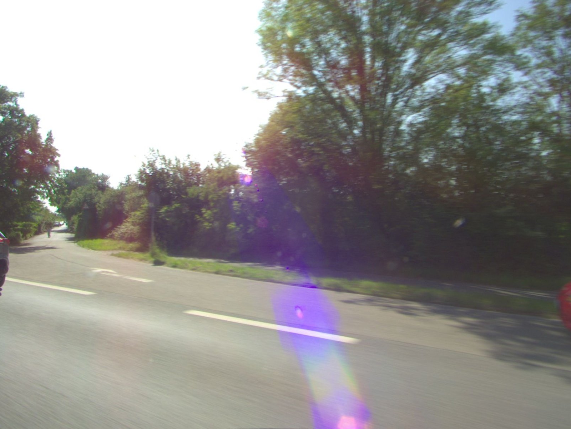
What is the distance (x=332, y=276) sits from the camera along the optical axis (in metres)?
11.8

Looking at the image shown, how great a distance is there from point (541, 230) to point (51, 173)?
1384 inches

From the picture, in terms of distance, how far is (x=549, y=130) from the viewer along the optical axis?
16504 millimetres

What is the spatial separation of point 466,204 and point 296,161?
6633mm

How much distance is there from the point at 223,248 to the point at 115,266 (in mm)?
6144

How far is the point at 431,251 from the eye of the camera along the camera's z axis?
12.2 m

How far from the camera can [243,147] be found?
15868mm

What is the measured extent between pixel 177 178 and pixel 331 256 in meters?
13.7

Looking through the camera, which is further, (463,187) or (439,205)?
(463,187)

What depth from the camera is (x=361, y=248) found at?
13.6 meters

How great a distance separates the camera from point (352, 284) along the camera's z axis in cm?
946

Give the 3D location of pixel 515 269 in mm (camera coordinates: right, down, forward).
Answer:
(7077, 1635, 11179)

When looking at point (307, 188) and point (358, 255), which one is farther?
point (307, 188)

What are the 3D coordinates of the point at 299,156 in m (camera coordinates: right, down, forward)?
(0.67, -2.66, 16.79)

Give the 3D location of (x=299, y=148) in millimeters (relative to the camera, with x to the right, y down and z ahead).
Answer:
(664, -2972, 16515)

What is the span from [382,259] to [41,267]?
12.5 metres

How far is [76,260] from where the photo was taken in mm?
15476

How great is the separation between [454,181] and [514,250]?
4469 millimetres

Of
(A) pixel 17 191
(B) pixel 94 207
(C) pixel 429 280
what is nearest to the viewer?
(C) pixel 429 280

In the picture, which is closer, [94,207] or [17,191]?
[17,191]

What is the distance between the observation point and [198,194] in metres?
18.7

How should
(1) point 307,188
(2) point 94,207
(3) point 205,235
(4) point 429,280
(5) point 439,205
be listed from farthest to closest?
(2) point 94,207
(3) point 205,235
(1) point 307,188
(5) point 439,205
(4) point 429,280

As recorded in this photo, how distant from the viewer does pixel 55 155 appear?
28.6 m
